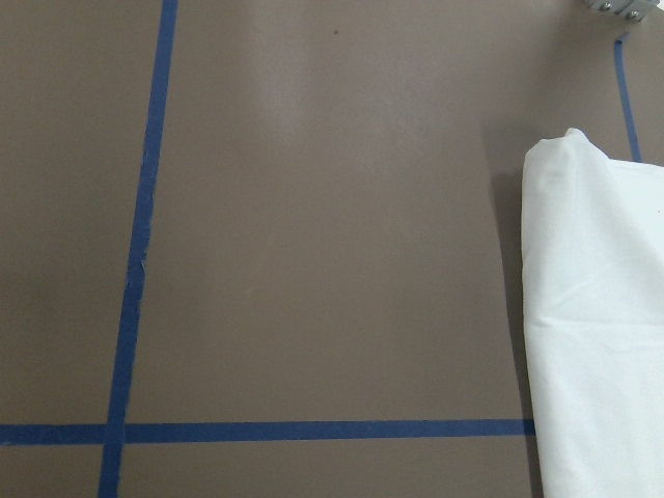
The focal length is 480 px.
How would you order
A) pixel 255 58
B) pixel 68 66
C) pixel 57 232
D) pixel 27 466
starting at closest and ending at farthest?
pixel 27 466, pixel 57 232, pixel 68 66, pixel 255 58

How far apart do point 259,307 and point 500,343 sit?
167mm

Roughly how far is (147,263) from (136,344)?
47 millimetres

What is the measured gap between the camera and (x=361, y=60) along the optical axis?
1.191ft

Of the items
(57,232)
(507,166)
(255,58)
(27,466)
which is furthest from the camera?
(507,166)

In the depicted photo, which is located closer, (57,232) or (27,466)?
(27,466)

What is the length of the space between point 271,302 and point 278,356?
0.032 meters

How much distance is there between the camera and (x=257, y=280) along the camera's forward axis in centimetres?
29.4

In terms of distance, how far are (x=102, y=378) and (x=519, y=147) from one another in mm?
336

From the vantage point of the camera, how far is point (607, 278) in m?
0.368

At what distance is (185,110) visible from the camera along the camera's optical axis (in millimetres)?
311

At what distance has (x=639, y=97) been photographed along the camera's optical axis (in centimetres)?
44.5

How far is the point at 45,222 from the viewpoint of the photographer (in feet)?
0.881

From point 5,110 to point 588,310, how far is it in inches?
15.95

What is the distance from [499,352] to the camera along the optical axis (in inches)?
12.94

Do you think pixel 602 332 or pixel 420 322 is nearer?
pixel 420 322

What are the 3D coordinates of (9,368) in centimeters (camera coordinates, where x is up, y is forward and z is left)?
(-6.0, 24.5, 16.4)

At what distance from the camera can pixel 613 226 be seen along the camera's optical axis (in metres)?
0.381

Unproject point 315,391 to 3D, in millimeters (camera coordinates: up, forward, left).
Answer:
(-83, 285, 10)

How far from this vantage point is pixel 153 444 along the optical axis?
254mm

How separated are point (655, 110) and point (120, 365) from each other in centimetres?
49.3

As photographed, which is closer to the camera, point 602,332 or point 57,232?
point 57,232

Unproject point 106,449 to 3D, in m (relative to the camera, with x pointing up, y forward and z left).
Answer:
(-0.102, 0.247, 0.116)
